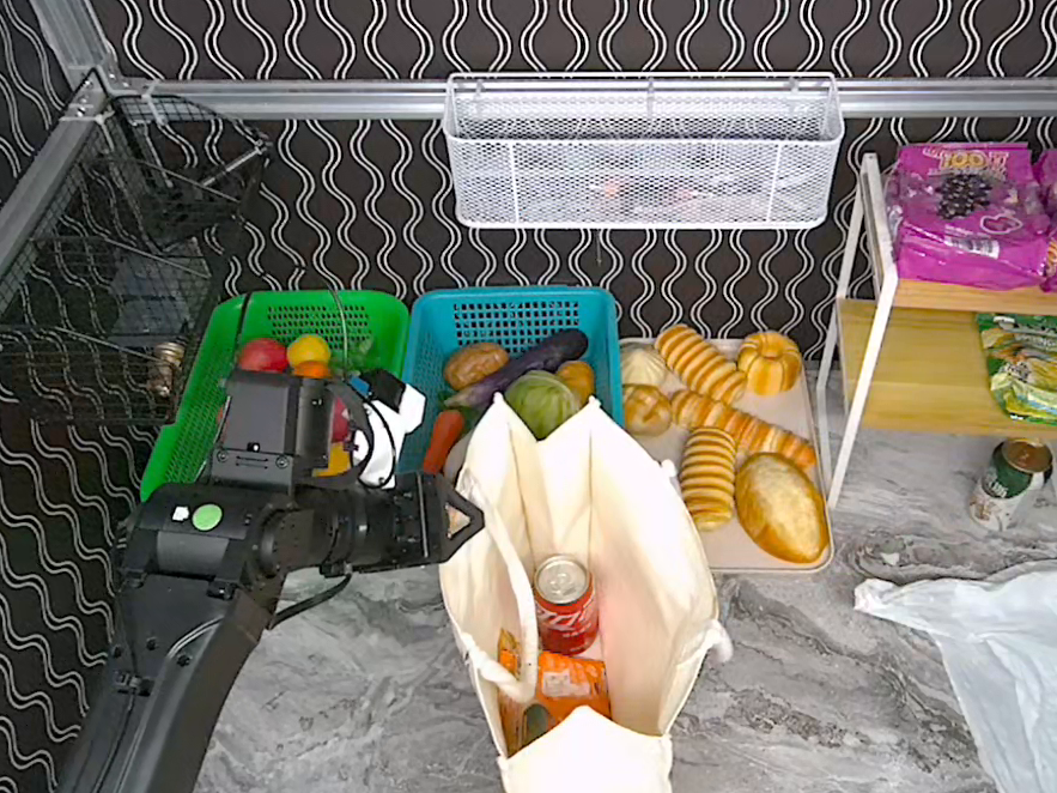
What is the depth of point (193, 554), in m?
0.476
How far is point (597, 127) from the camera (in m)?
0.603
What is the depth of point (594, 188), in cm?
97.9
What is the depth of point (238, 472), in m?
0.539
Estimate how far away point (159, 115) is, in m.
0.941
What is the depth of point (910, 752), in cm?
89.8
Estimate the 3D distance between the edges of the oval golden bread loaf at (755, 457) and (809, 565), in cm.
14.1
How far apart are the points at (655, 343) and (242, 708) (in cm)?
67.2
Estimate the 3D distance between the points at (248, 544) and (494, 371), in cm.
71.0
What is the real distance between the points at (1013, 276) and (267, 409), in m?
0.631
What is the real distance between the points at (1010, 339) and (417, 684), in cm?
75.1
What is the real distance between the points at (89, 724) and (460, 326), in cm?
82.2
